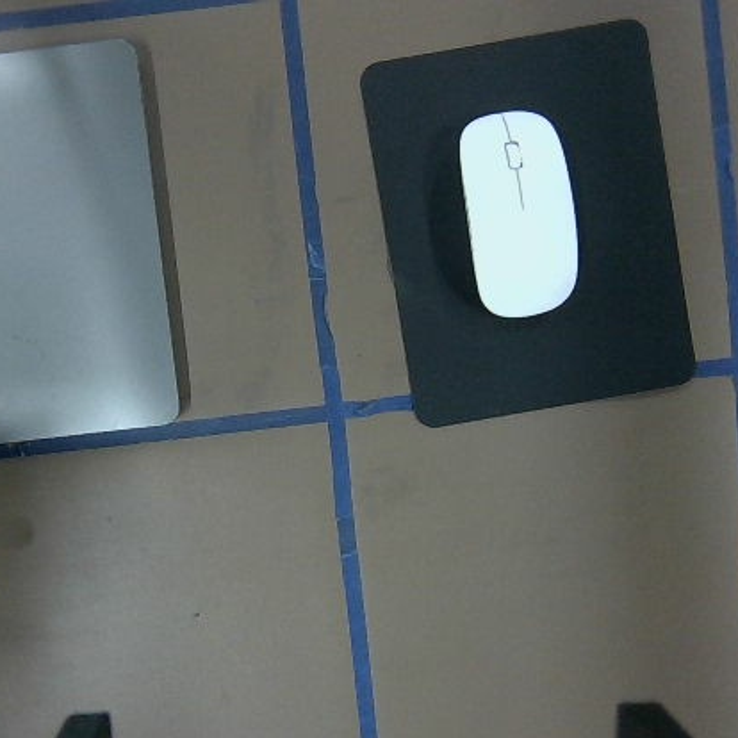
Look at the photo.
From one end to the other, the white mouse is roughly 111 mm.
